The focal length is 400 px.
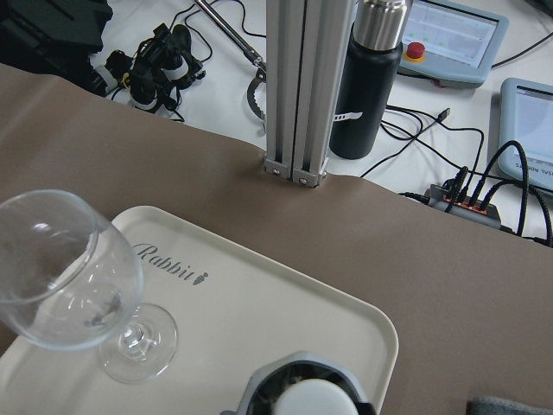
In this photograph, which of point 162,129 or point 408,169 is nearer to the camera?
point 162,129

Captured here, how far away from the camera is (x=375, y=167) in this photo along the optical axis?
1.913ft

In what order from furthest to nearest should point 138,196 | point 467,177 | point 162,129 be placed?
point 467,177 → point 162,129 → point 138,196

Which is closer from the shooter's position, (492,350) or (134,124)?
(492,350)

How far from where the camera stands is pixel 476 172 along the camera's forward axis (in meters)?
0.55

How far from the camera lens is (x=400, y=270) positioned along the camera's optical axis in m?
0.40

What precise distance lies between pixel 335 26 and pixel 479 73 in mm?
498

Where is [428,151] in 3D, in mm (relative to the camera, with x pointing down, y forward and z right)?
(-85, 620, 233)

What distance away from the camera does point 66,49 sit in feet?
1.98

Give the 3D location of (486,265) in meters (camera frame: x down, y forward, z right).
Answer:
(0.061, 0.406, 0.212)

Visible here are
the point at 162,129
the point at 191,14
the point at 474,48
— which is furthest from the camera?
the point at 191,14

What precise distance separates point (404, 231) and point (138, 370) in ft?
0.96

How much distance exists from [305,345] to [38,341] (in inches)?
8.60

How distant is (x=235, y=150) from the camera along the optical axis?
0.48 m

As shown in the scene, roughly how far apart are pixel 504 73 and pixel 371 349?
612mm

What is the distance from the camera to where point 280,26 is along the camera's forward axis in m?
0.30

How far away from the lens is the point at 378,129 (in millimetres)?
585

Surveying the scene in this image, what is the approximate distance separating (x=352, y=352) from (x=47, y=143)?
42.3 centimetres

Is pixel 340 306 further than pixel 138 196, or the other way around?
pixel 138 196

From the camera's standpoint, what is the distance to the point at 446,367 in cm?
35.4

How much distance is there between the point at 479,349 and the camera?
36.2cm

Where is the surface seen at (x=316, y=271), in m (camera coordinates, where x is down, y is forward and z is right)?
(0.065, 0.400, 0.039)

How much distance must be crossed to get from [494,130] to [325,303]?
0.46m
